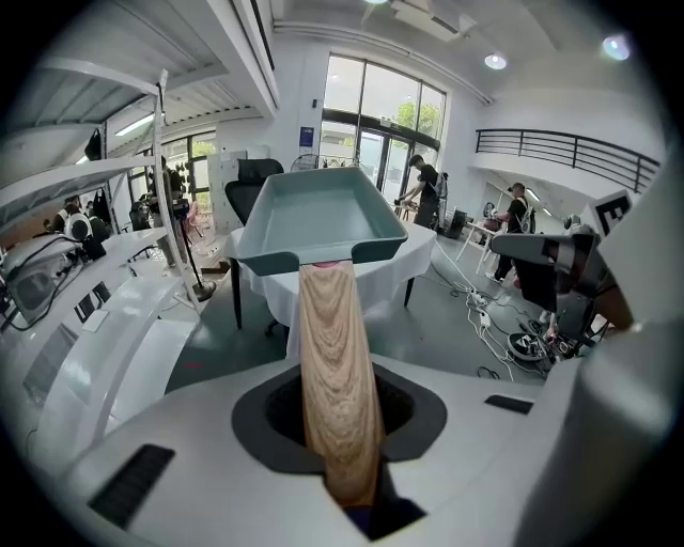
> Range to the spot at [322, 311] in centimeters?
10 cm
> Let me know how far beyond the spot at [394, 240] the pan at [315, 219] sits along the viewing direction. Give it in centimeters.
6 cm
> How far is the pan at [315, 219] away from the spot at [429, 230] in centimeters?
111 cm
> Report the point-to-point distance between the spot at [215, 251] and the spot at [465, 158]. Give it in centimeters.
697 cm
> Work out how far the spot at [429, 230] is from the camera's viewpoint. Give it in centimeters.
105 cm
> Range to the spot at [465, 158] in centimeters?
360 cm
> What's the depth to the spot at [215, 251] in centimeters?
246 cm
